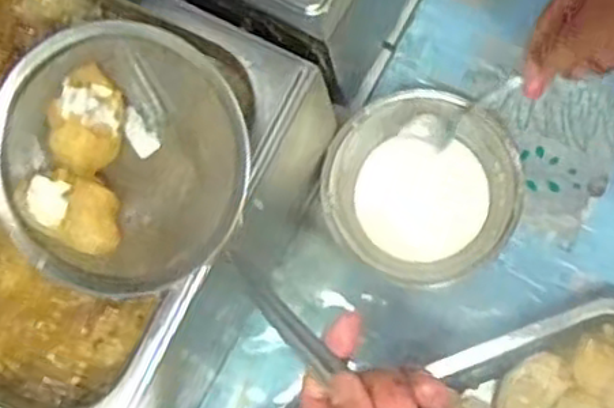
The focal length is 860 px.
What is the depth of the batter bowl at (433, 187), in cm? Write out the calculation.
Endpoints: (318, 187), (523, 187)
Real size ~ 15.9 cm
Apparent size = 523 - 318 = 205 px
Depth = focal length * real size / apparent size = 860 * 15.9 / 205 = 66.7 cm
